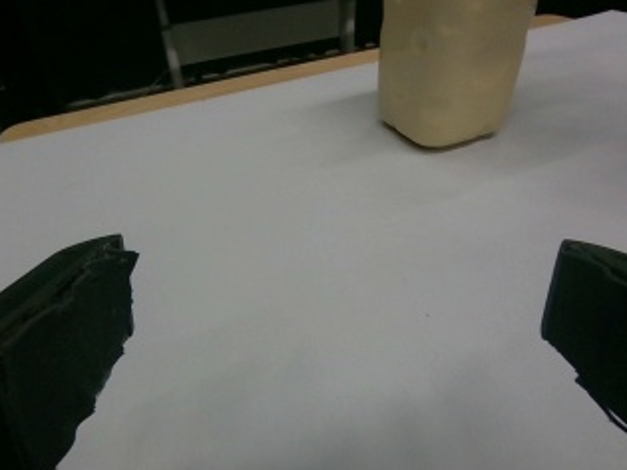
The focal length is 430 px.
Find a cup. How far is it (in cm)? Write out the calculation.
Position in the image: (450, 70)
Opposite edges: (379, 74), (516, 74)
Size in the image = 516 - 379 = 137 px
Real size ~ 9.9 cm
Distance from the camera = focal length * real size / size in the image = 430 * 9.9 / 137 = 31.1 cm
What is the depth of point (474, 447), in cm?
16.3
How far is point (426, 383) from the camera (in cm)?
18.4
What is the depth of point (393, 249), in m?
0.25
